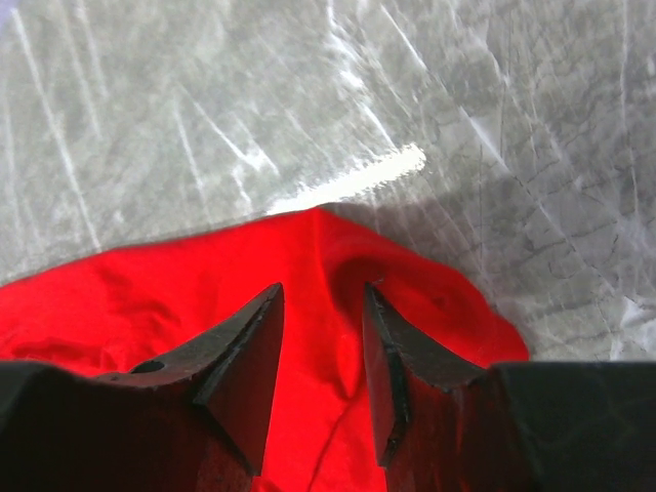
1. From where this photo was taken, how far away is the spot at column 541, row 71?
About 12.1 cm.
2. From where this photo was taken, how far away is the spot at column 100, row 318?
About 28.0 cm.
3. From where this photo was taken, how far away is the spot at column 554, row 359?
About 14.8 cm.
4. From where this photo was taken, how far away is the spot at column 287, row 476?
About 24.0 cm.
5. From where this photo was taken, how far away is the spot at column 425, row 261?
About 15.7 cm.
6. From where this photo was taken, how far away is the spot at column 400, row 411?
About 6.4 cm.
